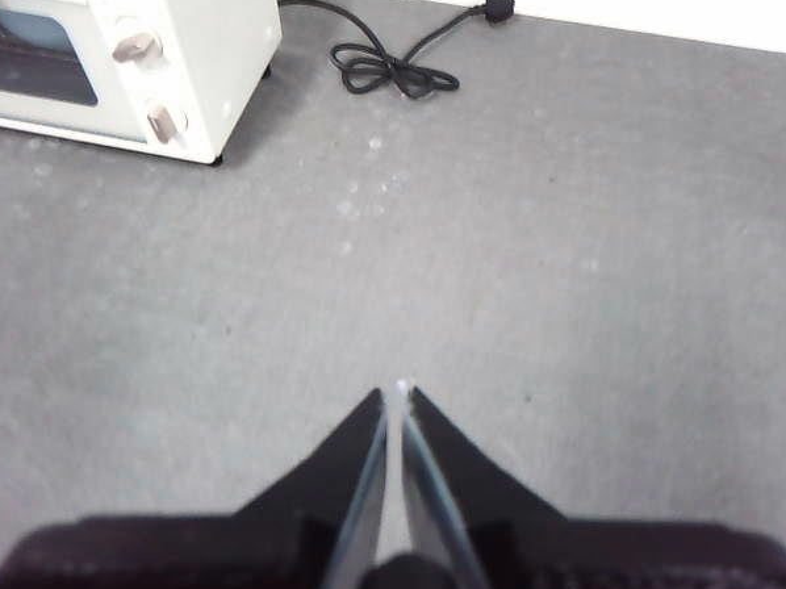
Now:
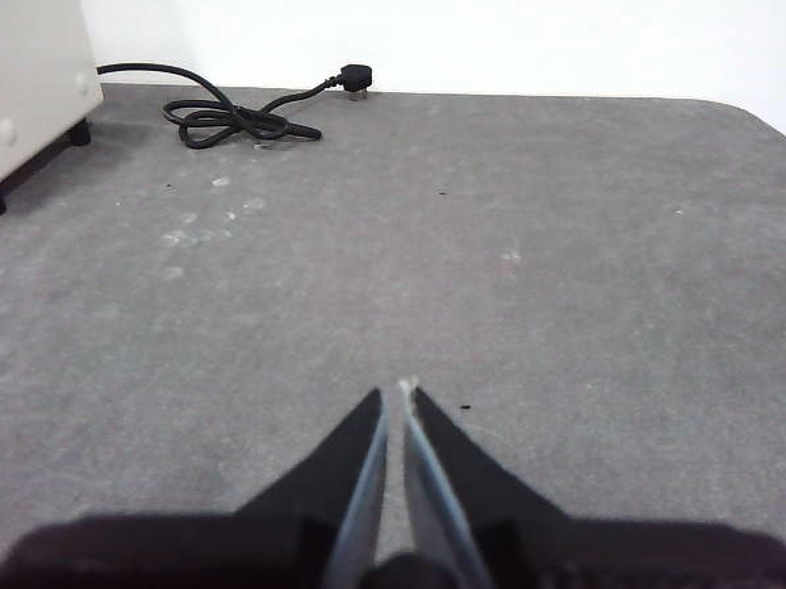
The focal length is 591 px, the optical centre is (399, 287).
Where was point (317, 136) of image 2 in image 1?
[455, 86]
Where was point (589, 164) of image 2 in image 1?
[689, 156]
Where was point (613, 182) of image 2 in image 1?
[702, 183]
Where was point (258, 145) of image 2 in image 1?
[404, 94]
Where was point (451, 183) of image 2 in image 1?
[561, 167]
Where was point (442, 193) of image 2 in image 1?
[551, 180]
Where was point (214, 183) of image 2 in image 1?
[370, 144]
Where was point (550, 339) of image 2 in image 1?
[597, 352]
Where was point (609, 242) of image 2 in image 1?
[672, 259]
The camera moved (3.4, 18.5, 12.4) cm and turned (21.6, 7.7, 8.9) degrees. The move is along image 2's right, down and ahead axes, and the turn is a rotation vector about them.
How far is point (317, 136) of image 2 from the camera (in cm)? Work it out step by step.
In image 1: (455, 86)
Lens distortion: small
With the camera's turn undone = (455, 86) rotated by (-21.6, -7.7, -8.9) degrees = (361, 316)
Parallax in y = 316 − 136 = 180 px
Pixels from centre = 316 − 287 = 29 px
Depth = (focal length × move down − pixels from centre × move ahead) ÷ parallax = (591 × 18.5 − 29 × 12.4) ÷ 180 = (10933.5 − 359.6) ÷ 180 = 10573.9 ÷ 180 = 58.7 cm
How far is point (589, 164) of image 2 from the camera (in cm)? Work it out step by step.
In image 1: (689, 156)
Lens distortion: small
With the camera's turn undone = (689, 156) rotated by (-21.6, -7.7, -8.9) degrees = (585, 348)
Parallax in y = 348 − 164 = 184 px
Pixels from centre = 348 − 287 = 61 px
Depth = (focal length × move down − pixels from centre × move ahead) ÷ parallax = (591 × 18.5 − 61 × 12.4) ÷ 184 = (10933.5 − 756.4) ÷ 184 = 10177.1 ÷ 184 = 55.3 cm
